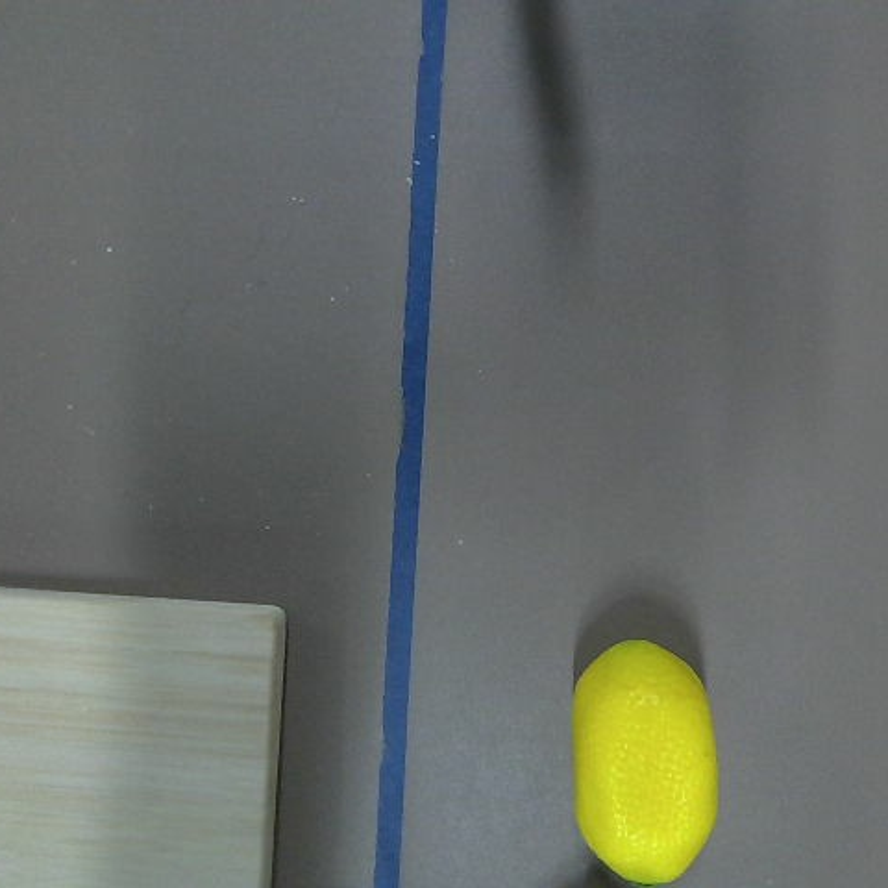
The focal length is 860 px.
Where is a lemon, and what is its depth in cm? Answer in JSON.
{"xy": [646, 759], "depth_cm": 30.3}
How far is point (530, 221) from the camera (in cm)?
34.6
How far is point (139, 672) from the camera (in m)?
0.334
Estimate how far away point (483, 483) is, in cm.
34.5
